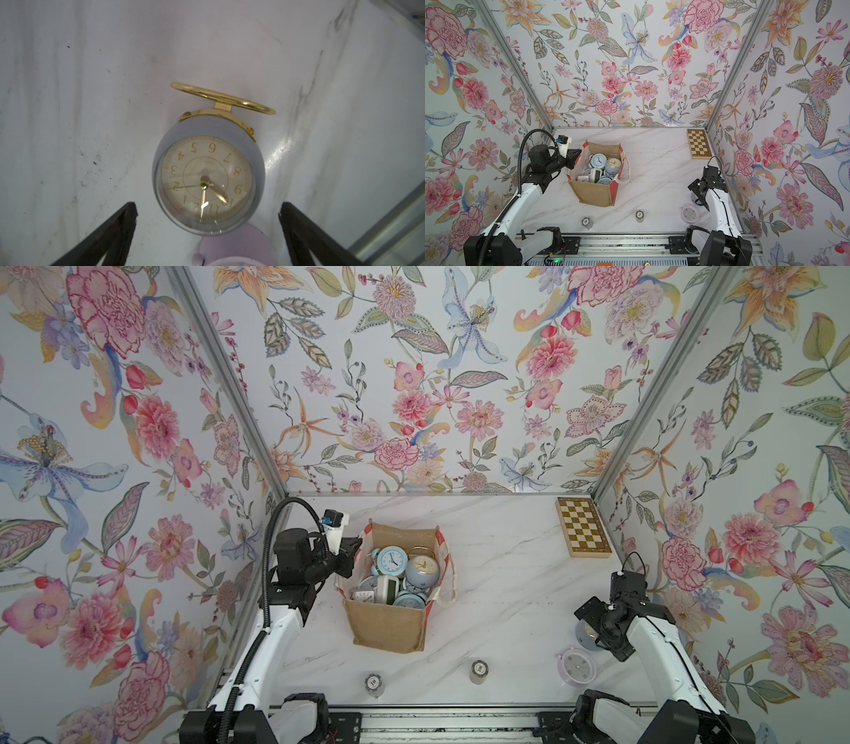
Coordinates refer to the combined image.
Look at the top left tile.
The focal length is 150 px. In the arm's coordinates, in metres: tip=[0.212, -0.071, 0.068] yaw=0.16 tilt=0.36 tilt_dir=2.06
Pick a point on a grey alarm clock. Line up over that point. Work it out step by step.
Grey alarm clock: at (207, 175)
Going straight down, the gripper lands at: (210, 200)
Offset right in the image ≈ -0.002 m
Offset up in the image ≈ 0.017 m
Image right, in the arm's axes = (cos(yaw), sin(yaw)) = (cos(0.16), sin(0.16)) = (0.987, 0.159)
Image up, in the arm's axes = (-sin(yaw), cos(yaw)) = (-0.159, 0.987)
Move = offset right × image right + offset up × image up = -0.002 × (0.987, 0.159) + 0.017 × (-0.159, 0.987) = (-0.005, 0.016) m
New position = tip + move = (0.212, -0.071) + (-0.005, 0.016) = (0.207, -0.055) m
Length of the move = √((-0.005)² + 0.016²) = 0.017 m
Lined up to begin with (within 0.02 m)? 0.017 < 0.02, so yes
